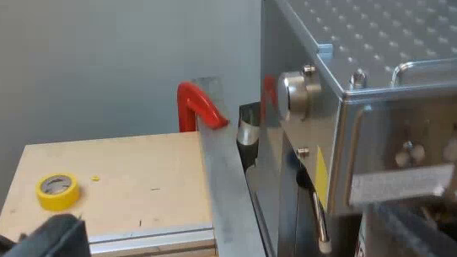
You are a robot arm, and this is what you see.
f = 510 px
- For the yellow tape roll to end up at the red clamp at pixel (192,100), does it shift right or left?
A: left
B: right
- B: right
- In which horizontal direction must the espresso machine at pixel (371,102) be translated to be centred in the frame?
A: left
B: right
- A: left
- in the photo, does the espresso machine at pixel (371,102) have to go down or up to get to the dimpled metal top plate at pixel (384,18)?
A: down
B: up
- B: up
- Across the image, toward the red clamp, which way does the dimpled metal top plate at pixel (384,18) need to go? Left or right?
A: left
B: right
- A: left
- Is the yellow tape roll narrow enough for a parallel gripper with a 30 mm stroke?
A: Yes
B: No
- B: No
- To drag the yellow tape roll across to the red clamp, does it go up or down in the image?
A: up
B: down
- A: up
